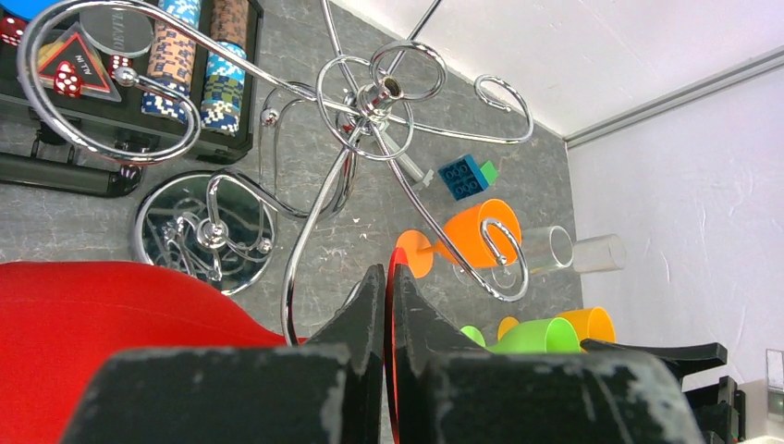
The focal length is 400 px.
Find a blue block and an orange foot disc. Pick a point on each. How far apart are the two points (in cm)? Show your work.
Blue block: pixel (461, 175), depth ≈ 66.7 cm
Orange foot disc: pixel (412, 240), depth ≈ 61.7 cm
Offset across the image ≈ 13.6 cm
Depth offset = 66.7 − 61.7 = 5.0 cm
Total distance = √(offset across the image² + depth offset²) = √(13.6² + 5.0²) = 14.5 cm
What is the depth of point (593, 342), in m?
0.45
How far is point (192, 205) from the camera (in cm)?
42.2
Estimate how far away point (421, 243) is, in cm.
62.4
